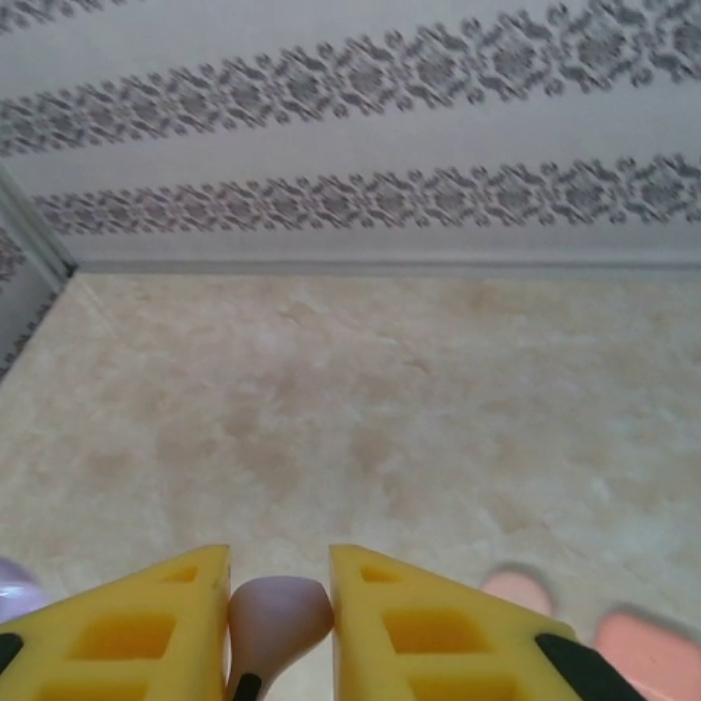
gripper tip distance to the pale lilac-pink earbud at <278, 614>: 0.8 centimeters.
